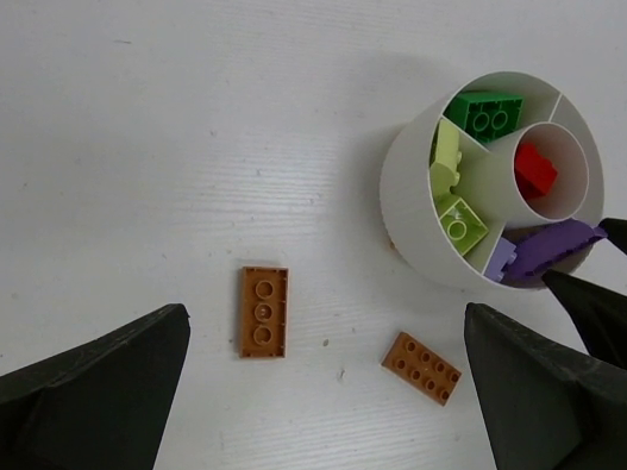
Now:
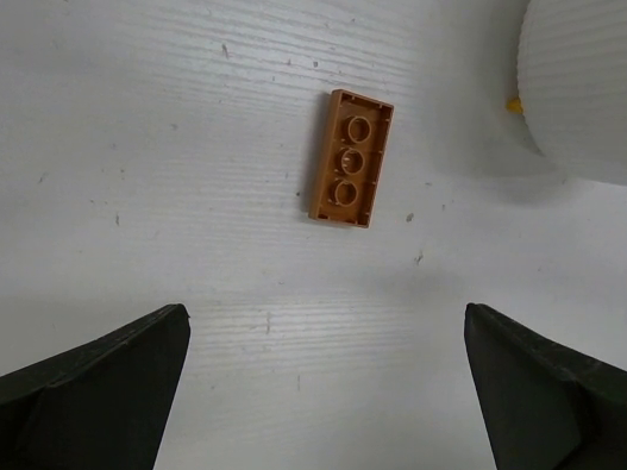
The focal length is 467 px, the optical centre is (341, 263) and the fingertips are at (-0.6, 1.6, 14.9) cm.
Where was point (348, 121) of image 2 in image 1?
[255, 285]
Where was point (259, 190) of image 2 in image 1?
[201, 343]
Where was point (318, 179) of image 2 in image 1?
[240, 328]
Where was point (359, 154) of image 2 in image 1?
[268, 305]
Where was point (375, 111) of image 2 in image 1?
[275, 274]
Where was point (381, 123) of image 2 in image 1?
[281, 281]
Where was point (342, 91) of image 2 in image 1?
[245, 267]
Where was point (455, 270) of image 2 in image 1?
[375, 378]
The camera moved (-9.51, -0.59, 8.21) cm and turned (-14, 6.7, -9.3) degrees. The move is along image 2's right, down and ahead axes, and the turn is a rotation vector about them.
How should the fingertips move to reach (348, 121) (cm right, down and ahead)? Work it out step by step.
In image 1: (255, 285)
Lens distortion: small
Corrected for the turn = (255, 285) rotated by (14, -6.7, 9.3) degrees = (201, 149)
Shift in x = 201 − 348 = -147 px
Pixels from centre = 201 − 341 = -140 px
Depth = (focal length × move right − pixels from centre × move ahead) / shift = (467 × (-9.51) − (-140) × 8.21) / (-147) = (-4441.17 − (-1149.4)) / (-147) = -3291.77 / (-147) = 22.4 cm
Right of the camera = (x − centre x) × depth / focal length = (348 − 341) × 22.4 / 467 = 0.3 cm
Down from the camera = (y − centre y) × depth / focal length = (121 − 263) × 22.4 / 467 = -6.8 cm
From the fingertips = (right, down, depth) − fingertips = (0.3, -6.8, 22.4) − (-0.6, 1.6, 14.9) = (0.9, -8.4, 7.5) cm
Would the fingertips close on that exact spot? no
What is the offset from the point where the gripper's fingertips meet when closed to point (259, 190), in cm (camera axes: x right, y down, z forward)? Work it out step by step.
In image 1: (201, 343)
Lens distortion: small
Corrected for the turn = (201, 343) rotated by (14, -6.7, 9.3) degrees = (138, 200)
Shift in x = 138 − 259 = -121 px
Pixels from centre = 138 − 341 = -203 px
Depth = (focal length × move right − pixels from centre × move ahead) / shift = (467 × (-9.51) − (-203) × 8.21) / (-121) = (-4441.17 − (-1666.63)) / (-121) = -2774.54 / (-121) = 22.9 cm
Right of the camera = (x − centre x) × depth / focal length = (259 − 341) × 22.9 / 467 = -4.0 cm
Down from the camera = (y − centre y) × depth / focal length = (190 − 263) × 22.9 / 467 = -3.6 cm
From the fingertips = (right, down, depth) − fingertips = (-4.0, -3.6, 22.9) − (-0.6, 1.6, 14.9) = (-3.4, -5.2, 8.0) cm
Would the fingertips close on that exact spot? no
